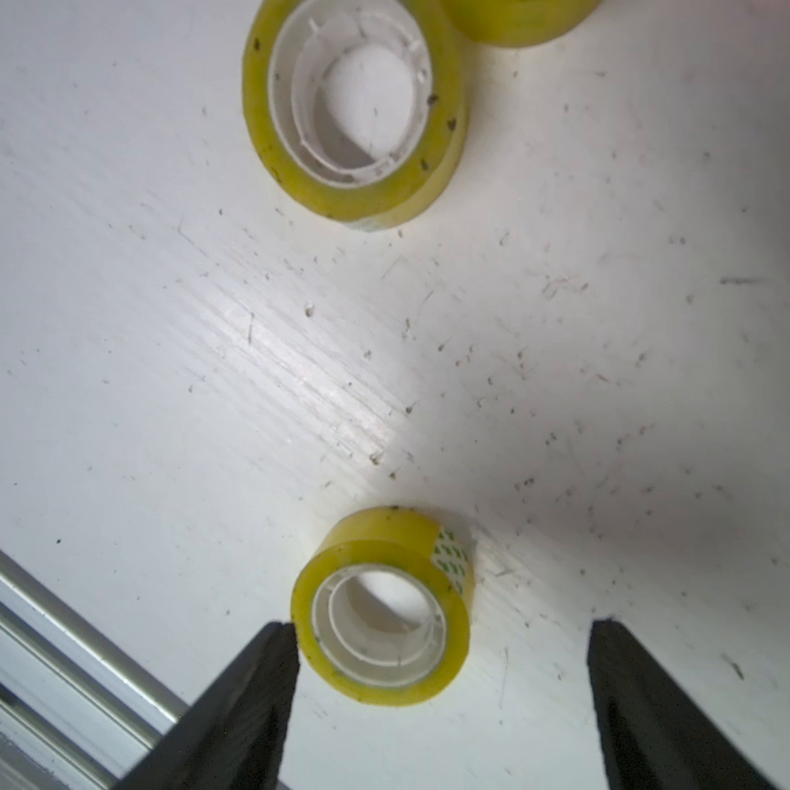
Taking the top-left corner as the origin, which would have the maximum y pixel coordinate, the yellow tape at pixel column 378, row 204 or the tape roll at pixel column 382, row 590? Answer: The tape roll.
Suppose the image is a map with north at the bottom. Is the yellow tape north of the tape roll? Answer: No.
